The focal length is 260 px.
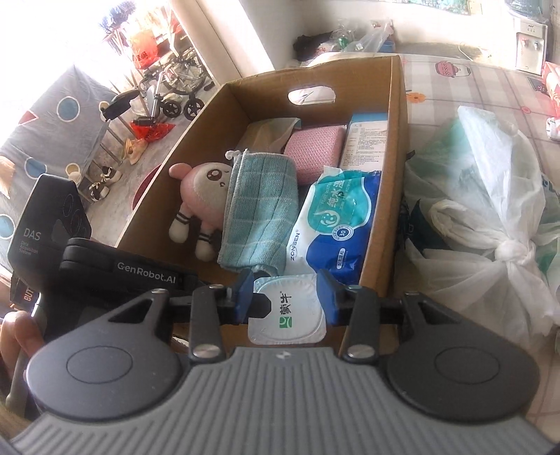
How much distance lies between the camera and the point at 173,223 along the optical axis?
27.0 cm

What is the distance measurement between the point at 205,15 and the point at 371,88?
1.82 metres

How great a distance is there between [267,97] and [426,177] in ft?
0.88

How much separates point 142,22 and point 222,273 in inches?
130.36

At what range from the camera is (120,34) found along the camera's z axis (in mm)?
1924

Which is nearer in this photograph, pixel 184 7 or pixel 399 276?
pixel 399 276

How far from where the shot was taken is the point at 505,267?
0.13m

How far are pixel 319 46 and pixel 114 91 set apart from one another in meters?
2.34

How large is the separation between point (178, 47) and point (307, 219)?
2.23m

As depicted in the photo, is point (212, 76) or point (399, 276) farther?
point (212, 76)

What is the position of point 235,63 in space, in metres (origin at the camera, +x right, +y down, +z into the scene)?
(-0.379, -1.208, 1.761)

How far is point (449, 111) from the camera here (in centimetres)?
34.0

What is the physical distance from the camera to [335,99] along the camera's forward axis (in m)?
0.34

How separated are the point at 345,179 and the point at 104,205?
2.51 m

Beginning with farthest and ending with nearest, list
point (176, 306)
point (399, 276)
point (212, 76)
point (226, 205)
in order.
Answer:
point (212, 76)
point (226, 205)
point (399, 276)
point (176, 306)

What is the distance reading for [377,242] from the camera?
5.96 inches

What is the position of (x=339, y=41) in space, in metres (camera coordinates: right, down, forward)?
(0.413, -1.309, 1.587)

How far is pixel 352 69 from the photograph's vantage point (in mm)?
290

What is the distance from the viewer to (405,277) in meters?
0.19

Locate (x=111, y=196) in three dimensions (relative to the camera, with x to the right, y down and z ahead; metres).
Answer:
(-1.613, -0.193, 2.053)

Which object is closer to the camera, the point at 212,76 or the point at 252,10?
the point at 252,10

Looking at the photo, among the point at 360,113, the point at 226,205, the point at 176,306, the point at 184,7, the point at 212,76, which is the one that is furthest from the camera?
the point at 212,76

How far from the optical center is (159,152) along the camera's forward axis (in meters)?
2.05
